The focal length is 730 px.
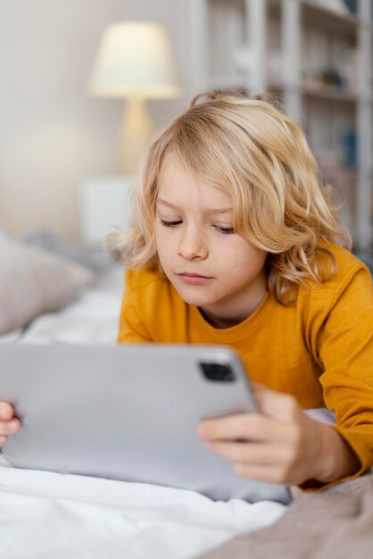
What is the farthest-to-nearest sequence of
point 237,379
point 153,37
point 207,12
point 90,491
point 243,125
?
point 207,12, point 153,37, point 243,125, point 90,491, point 237,379

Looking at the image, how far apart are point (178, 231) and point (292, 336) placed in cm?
23

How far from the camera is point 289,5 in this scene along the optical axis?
3.80m

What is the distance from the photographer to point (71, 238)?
10.9 feet

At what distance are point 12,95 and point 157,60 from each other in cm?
61

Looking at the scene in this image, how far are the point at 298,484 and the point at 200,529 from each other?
11cm

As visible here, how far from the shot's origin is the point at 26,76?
2965 millimetres

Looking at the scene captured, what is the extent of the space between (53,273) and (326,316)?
3.33 feet

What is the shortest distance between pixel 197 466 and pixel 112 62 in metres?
2.49

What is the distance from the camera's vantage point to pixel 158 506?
2.35ft

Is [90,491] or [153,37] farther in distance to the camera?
[153,37]

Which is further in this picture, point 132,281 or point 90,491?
point 132,281

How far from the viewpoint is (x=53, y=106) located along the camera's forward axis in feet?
10.3

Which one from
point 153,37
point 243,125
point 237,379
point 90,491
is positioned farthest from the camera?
point 153,37

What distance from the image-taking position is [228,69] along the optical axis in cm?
400

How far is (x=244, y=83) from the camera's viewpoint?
3.68 meters

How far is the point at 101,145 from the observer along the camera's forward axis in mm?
3430

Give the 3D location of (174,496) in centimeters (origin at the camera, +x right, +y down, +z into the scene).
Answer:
(-1, 22, 73)

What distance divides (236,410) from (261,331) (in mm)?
434

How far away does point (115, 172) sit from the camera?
353 cm

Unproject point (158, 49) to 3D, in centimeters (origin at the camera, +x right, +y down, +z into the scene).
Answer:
(-12, -95, 300)

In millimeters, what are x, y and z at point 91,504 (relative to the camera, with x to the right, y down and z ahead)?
(-92, 218, 703)

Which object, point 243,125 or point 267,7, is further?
point 267,7
